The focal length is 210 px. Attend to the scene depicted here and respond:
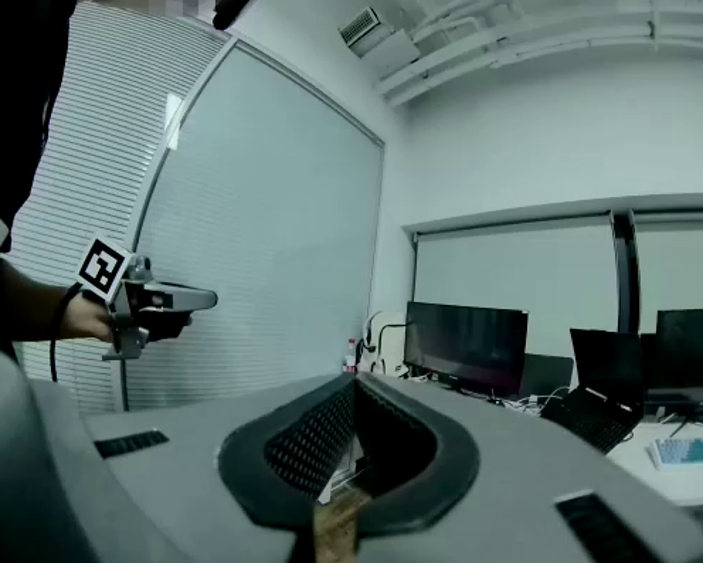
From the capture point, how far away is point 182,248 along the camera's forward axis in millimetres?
655

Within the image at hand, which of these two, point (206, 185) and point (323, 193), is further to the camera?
point (323, 193)

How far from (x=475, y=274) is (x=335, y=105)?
4.553ft

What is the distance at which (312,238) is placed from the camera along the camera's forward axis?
3.409 feet

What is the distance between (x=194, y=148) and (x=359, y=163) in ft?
3.09

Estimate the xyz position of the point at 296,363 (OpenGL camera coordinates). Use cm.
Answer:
(-26.1, -39.5, -98.6)

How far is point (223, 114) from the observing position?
0.69m

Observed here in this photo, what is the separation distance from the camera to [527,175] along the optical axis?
36.43 inches

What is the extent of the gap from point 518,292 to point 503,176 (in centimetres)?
70.2

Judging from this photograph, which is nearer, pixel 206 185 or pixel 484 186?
pixel 206 185

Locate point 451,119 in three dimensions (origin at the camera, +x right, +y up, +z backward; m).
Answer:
(0.787, 1.270, -1.328)

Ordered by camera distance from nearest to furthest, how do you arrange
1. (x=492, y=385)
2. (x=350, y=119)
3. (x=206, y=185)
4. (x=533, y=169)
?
(x=206, y=185) → (x=492, y=385) → (x=533, y=169) → (x=350, y=119)

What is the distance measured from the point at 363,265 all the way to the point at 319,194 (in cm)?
48.8

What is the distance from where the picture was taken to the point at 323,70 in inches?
39.46

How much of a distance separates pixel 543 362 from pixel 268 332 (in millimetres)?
1259

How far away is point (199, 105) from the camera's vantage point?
0.61 m

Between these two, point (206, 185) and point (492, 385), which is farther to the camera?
point (492, 385)

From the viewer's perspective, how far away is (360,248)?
127.2cm

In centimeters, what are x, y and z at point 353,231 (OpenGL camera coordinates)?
(1.2, 29.1, -123.0)

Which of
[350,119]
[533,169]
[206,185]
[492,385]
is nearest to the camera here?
[206,185]

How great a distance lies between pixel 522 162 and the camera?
949 millimetres

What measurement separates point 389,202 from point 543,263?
1055mm

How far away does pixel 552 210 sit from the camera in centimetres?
87.8
